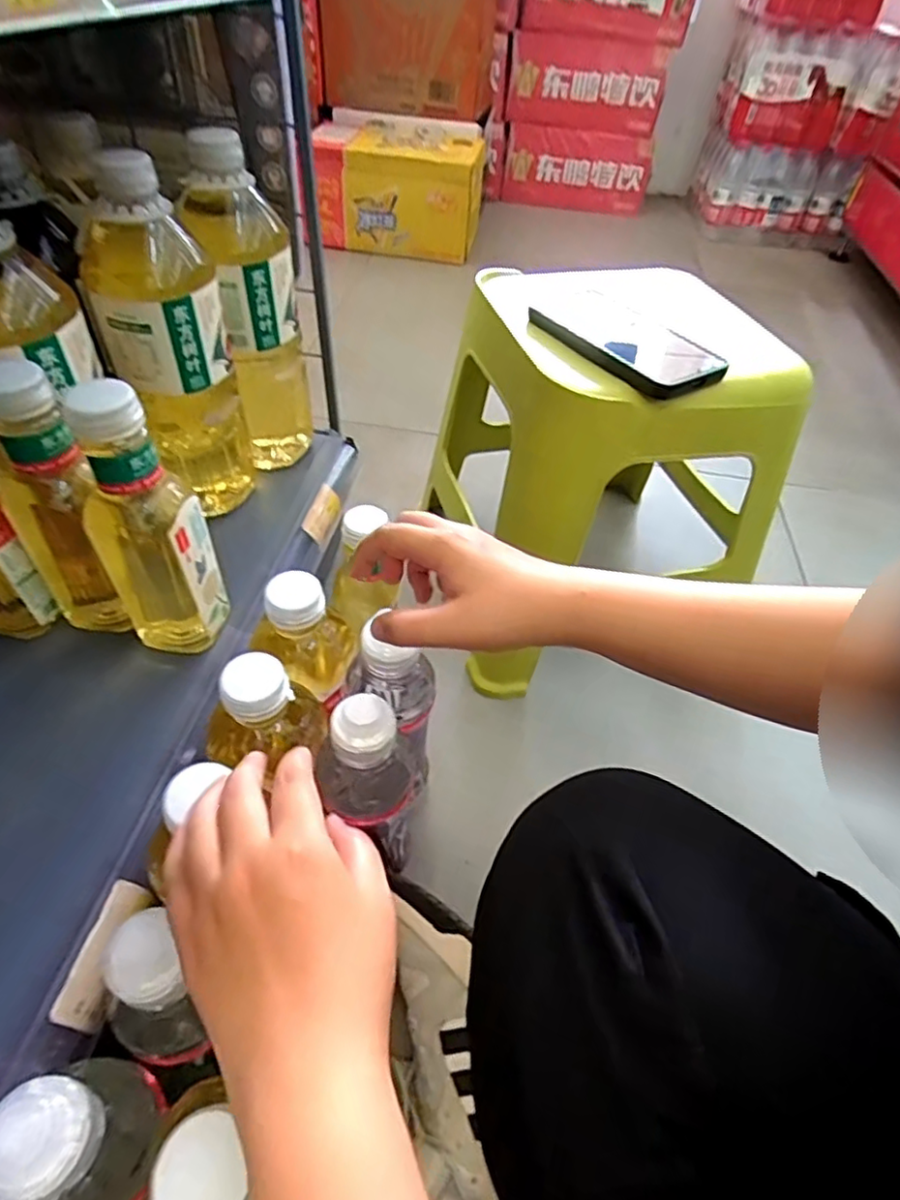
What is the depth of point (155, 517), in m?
0.407
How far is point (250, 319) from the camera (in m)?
0.532
